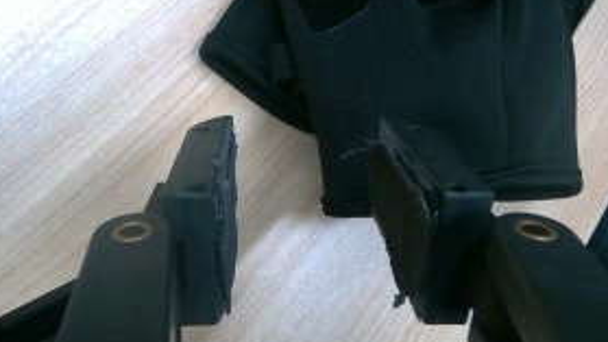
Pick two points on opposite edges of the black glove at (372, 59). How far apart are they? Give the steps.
True span ~ 11.3 cm
Edges: (205, 59), (572, 59)
Apparent span = 572 - 205 = 367 px
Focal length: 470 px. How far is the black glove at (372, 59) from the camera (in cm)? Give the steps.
Distance = focal length * true span / apparent span = 470 * 11.3 / 367 = 14.5 cm
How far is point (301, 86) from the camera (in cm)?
13.5
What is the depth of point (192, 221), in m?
0.076
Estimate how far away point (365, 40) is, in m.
0.131
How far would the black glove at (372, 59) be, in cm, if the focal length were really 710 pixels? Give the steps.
Distance = focal length * true span / apparent span = 710 * 11.3 / 367 = 21.9 cm
